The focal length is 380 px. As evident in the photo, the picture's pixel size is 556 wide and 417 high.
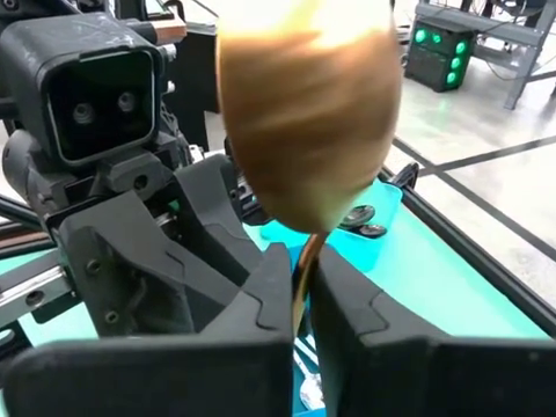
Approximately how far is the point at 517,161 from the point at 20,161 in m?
2.989

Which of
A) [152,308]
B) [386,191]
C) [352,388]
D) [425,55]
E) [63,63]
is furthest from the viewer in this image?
[425,55]

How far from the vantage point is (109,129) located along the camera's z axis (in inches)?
5.76

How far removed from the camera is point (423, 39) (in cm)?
355.0

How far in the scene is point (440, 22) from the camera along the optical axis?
3441 mm

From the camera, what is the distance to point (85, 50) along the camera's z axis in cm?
12.5

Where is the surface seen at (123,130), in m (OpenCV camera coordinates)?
(-0.064, -0.032, 0.150)

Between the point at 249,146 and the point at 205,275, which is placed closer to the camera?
the point at 249,146

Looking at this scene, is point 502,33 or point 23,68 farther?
point 502,33

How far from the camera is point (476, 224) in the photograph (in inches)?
80.24

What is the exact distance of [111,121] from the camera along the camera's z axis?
14.6 cm

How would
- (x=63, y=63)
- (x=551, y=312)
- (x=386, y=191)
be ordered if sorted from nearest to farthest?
1. (x=63, y=63)
2. (x=551, y=312)
3. (x=386, y=191)

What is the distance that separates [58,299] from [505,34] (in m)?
3.894

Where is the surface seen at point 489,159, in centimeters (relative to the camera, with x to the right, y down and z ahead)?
(142.9, -33.4, 259.1)

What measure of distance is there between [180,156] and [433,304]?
410mm

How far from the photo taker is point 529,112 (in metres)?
3.218

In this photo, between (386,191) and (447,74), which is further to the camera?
(447,74)

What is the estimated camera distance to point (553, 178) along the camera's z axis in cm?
241.9

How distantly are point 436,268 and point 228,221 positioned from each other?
451 mm

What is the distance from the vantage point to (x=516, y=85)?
3.261m

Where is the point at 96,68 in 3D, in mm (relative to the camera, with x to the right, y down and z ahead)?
(-65, -50, 129)

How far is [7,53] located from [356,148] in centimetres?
13.8
